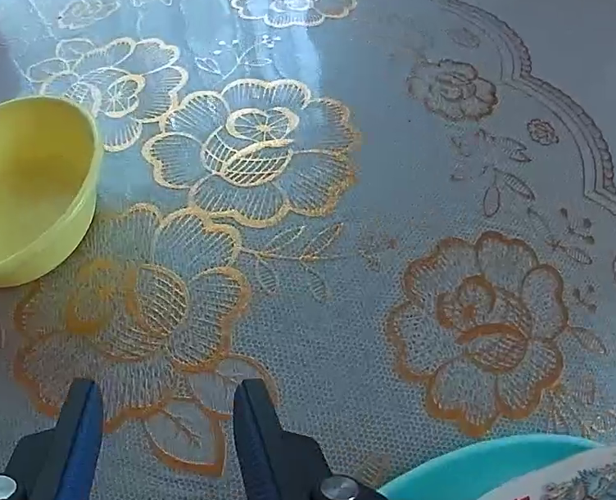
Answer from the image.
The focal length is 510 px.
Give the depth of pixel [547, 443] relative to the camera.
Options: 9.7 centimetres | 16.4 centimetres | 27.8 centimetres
16.4 centimetres
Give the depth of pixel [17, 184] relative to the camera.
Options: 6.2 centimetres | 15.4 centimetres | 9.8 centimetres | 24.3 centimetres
24.3 centimetres
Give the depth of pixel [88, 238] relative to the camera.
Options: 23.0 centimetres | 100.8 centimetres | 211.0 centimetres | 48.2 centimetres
23.0 centimetres
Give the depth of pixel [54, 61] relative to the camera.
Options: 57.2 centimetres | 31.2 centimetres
31.2 centimetres
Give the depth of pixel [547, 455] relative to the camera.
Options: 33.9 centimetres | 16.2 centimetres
16.2 centimetres
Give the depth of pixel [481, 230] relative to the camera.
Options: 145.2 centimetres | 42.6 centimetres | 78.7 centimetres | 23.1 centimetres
23.1 centimetres
